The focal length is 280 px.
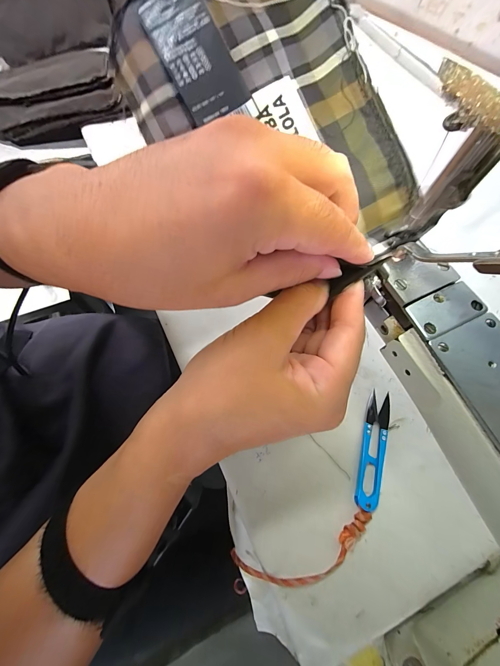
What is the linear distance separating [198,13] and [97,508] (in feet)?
0.884

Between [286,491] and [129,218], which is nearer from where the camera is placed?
[129,218]

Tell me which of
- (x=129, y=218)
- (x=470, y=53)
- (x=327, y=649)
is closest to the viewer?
(x=470, y=53)

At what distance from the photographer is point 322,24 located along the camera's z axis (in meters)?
0.159

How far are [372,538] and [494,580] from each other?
92 mm

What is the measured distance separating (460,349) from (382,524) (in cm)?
17.1

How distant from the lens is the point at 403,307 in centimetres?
15.5

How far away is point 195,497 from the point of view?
0.219 metres

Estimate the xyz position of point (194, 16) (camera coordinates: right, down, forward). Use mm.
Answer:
(-31, -173, 155)

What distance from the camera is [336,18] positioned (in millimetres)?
156

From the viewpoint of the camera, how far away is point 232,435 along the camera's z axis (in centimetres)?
13.2

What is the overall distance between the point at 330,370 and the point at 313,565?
0.556 feet

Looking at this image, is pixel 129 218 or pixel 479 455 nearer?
pixel 129 218

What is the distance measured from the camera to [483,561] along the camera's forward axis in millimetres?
219

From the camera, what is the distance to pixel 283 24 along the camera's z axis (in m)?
0.160

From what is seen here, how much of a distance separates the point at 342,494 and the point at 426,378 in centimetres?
14.0

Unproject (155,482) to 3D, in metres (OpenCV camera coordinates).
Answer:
(-0.046, 0.072, 0.134)

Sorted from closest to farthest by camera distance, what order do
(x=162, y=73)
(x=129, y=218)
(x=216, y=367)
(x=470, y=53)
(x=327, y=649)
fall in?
(x=470, y=53) → (x=129, y=218) → (x=216, y=367) → (x=162, y=73) → (x=327, y=649)

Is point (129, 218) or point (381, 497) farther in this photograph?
point (381, 497)

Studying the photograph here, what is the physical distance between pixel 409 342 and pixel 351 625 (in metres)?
0.209

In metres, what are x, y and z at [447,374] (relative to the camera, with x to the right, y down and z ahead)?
(0.101, 0.021, 0.143)

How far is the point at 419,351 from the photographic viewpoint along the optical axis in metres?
0.152

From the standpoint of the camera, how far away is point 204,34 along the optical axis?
0.157m
